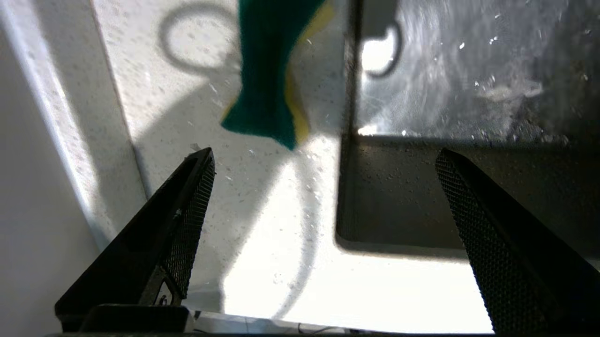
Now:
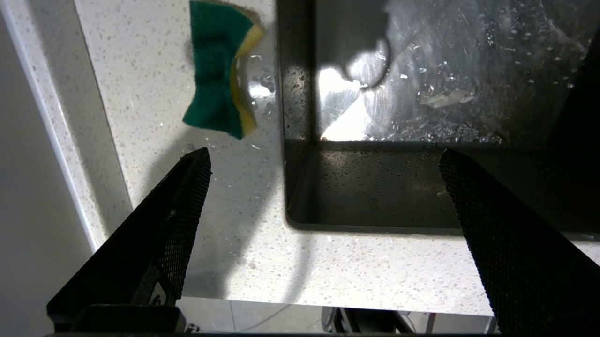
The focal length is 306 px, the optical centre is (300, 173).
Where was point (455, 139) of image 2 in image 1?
[513, 138]
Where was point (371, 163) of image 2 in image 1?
[418, 164]
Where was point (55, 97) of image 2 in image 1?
[59, 93]
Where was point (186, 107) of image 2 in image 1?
[224, 106]
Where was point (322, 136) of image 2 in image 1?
[361, 130]
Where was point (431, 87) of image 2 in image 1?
[492, 76]
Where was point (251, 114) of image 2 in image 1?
[305, 116]
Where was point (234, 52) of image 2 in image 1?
[295, 39]
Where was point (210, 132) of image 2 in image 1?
[252, 137]
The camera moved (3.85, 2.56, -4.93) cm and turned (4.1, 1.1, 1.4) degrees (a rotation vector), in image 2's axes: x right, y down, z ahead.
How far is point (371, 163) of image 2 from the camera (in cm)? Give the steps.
Same point in image 1: (418, 164)
Lens distortion: small
With the camera's turn undone = (418, 164) rotated by (-4.1, -1.1, -1.4) degrees = (411, 183)
Disparity in x = 411 - 371 = 40 px
Pixels from centre = 411 - 300 = 111 px
Depth = (focal length × move right - pixels from centre × move ahead) / disparity = (306 × 3.85 - 111 × (-4.93)) / 40 = (1178.1 - (-547.23)) / 40 = 1725.33 / 40 = 43.1 cm
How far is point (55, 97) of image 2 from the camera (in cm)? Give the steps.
Same point in image 1: (59, 93)
Lens distortion: small
With the camera's turn undone = (59, 93) rotated by (-4.1, -1.1, -1.4) degrees = (52, 121)
Disparity in y = 121 - 97 = 24 px
Pixels from centre = 121 - 173 = -52 px
Depth = (focal length × move down - pixels from centre × move ahead) / disparity = (306 × 2.56 - (-52) × (-4.93)) / 24 = (783.36 - 256.36) / 24 = 527 / 24 = 22.0 cm
